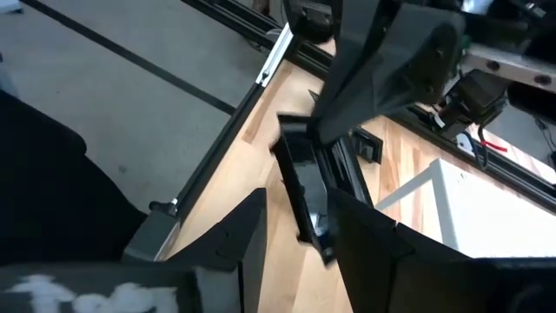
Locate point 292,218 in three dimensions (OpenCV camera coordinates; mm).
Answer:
(19, 79, 352)

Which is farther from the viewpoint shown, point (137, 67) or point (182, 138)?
point (137, 67)

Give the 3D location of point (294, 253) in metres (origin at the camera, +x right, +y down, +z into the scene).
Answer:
(0.021, 0.113, 0.326)

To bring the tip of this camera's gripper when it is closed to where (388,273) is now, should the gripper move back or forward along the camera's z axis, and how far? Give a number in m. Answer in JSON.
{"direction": "back", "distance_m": 0.042}

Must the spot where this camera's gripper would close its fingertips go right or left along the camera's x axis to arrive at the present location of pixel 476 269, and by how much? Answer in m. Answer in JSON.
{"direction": "right", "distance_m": 0.020}

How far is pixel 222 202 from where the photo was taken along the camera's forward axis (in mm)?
328

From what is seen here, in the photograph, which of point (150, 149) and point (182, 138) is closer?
point (150, 149)

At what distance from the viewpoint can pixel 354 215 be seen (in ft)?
0.283

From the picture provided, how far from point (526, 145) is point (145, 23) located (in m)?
3.571

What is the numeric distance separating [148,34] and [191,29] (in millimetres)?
290

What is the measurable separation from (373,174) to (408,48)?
0.347 metres

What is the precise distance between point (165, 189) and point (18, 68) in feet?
2.752

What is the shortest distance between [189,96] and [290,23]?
1.391 metres

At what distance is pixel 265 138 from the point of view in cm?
41.1

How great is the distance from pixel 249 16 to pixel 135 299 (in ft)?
1.938

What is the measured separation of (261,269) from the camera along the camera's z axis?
0.307 feet

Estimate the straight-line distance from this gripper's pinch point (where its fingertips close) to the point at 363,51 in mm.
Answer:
88

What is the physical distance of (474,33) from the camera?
5.31 inches

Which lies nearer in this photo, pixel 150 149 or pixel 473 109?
pixel 473 109

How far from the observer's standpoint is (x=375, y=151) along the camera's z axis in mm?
479

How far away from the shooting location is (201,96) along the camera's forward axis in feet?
5.052

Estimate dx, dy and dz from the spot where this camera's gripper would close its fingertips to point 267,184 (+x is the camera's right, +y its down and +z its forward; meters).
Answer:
(-0.023, 0.020, 0.257)

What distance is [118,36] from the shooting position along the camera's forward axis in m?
1.562

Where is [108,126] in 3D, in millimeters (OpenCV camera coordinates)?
(-735, -124, 1230)

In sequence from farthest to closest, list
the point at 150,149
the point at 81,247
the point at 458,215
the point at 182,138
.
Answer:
the point at 182,138, the point at 150,149, the point at 81,247, the point at 458,215

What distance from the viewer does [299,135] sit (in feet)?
0.498

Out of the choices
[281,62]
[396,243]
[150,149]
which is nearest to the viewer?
[396,243]
